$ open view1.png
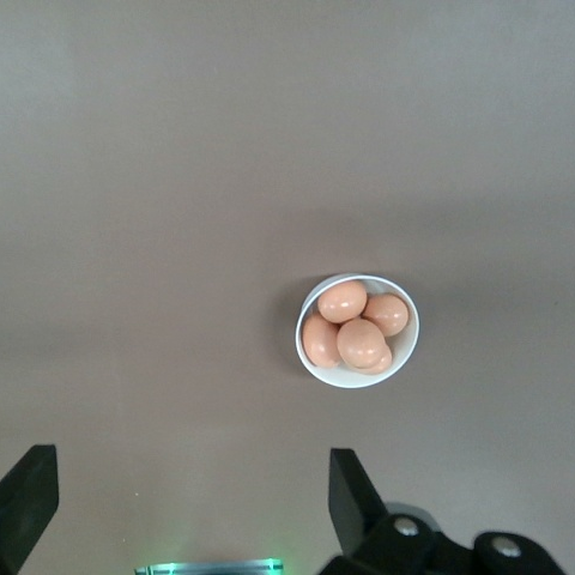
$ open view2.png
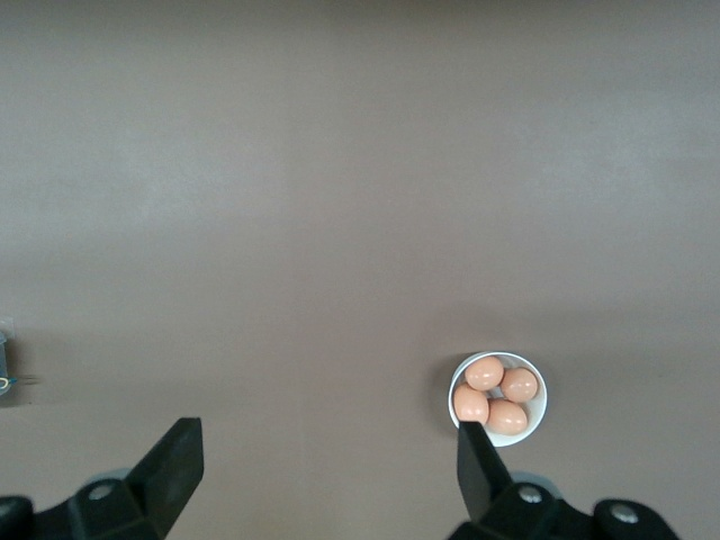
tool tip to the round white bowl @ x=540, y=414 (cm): 44
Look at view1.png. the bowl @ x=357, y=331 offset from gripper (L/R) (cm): 13 right
